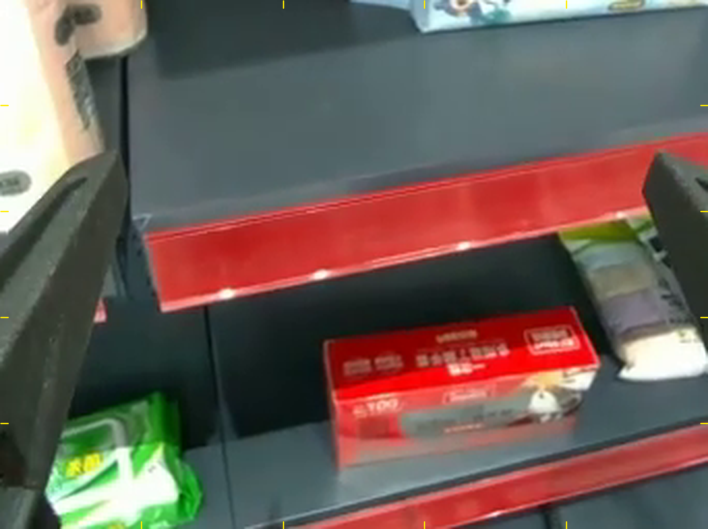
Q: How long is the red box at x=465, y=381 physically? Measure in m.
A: 0.236
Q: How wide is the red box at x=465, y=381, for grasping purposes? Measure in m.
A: 0.117
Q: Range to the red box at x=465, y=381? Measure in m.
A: 0.589
